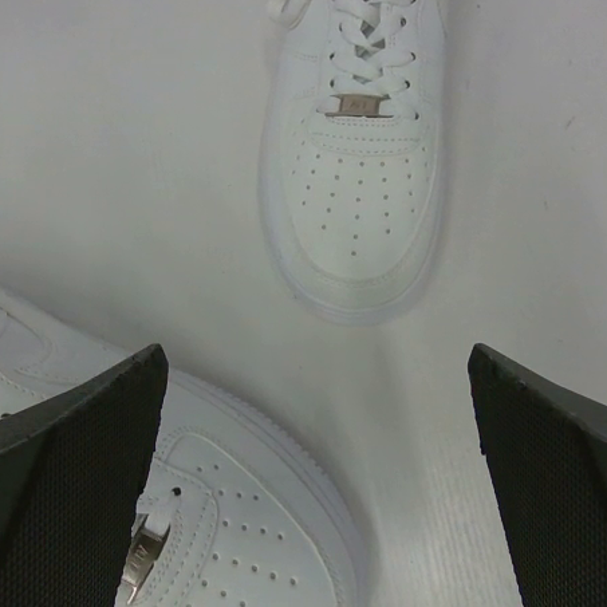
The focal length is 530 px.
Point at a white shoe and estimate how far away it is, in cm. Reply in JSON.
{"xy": [349, 172], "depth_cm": 23.2}
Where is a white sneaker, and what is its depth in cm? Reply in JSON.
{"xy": [257, 532], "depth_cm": 19.5}
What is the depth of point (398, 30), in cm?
23.0
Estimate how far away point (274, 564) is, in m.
0.19
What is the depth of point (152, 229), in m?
0.29
